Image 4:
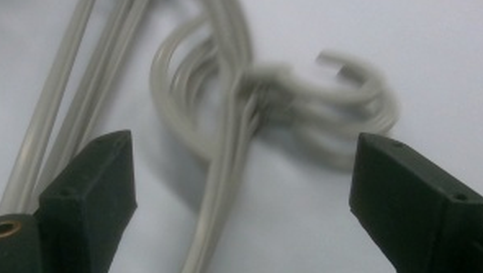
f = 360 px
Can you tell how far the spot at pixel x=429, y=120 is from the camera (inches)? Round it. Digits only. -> 10
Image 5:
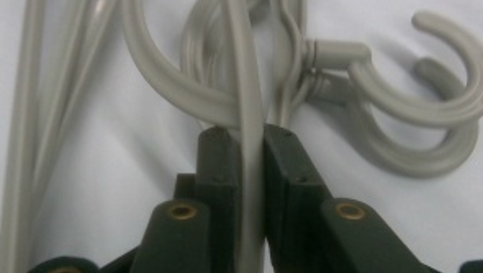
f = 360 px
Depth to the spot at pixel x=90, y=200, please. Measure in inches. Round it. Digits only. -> 6
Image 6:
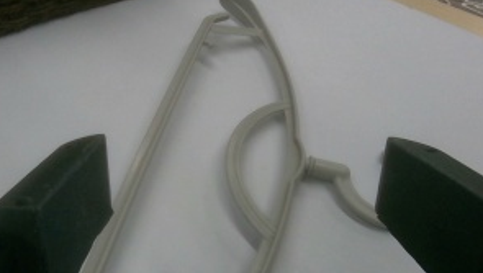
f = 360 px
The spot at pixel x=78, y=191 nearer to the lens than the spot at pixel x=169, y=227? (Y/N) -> Y
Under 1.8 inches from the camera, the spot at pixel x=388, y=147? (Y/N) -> N
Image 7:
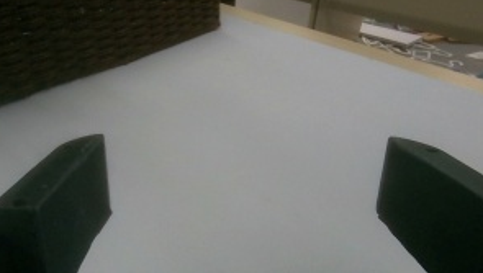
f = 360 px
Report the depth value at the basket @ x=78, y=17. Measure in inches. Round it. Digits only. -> 15
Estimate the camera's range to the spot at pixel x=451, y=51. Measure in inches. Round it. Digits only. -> 86
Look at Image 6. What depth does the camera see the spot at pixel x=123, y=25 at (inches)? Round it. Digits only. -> 14
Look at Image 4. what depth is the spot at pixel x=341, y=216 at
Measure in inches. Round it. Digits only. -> 8
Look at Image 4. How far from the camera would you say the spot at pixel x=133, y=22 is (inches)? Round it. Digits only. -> 11
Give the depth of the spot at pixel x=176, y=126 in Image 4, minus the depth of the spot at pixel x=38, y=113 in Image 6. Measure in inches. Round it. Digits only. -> -2
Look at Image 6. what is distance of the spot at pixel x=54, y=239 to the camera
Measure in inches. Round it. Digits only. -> 3
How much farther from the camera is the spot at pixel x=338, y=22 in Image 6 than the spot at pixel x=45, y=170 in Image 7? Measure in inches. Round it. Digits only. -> 13
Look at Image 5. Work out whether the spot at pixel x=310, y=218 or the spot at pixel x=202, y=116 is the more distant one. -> spot at pixel x=202, y=116
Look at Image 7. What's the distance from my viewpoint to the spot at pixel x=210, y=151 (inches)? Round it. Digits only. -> 12
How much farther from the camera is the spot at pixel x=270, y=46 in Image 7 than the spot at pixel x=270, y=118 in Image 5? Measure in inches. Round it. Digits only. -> 14
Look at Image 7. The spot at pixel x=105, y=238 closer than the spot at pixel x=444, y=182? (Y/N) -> N
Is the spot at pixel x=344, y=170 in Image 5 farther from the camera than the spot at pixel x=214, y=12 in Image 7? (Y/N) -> N
